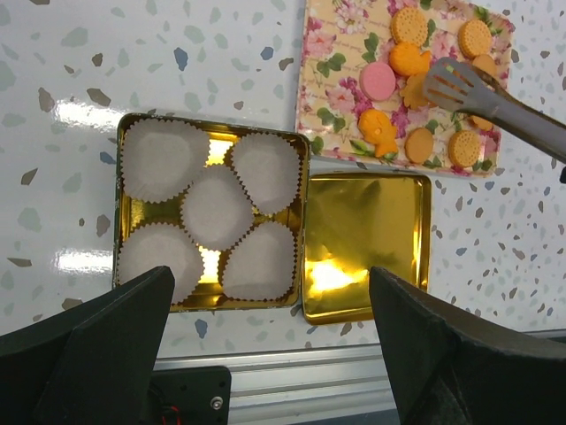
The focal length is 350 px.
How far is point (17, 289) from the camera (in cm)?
30.5
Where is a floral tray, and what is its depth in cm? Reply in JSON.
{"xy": [347, 35], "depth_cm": 38.7}
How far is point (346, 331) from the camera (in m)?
0.425
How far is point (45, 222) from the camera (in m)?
0.308
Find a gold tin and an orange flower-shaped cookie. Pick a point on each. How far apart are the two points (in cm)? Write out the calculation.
Gold tin: pixel (368, 219), depth: about 42.0 cm
Orange flower-shaped cookie: pixel (376, 127), depth: about 39.4 cm
Offset across the image: about 10.5 cm
Depth offset = 42.0 - 39.4 = 2.6 cm
Distance = sqrt(offset across the image^2 + depth offset^2) = sqrt(10.5^2 + 2.6^2) = 10.8 cm
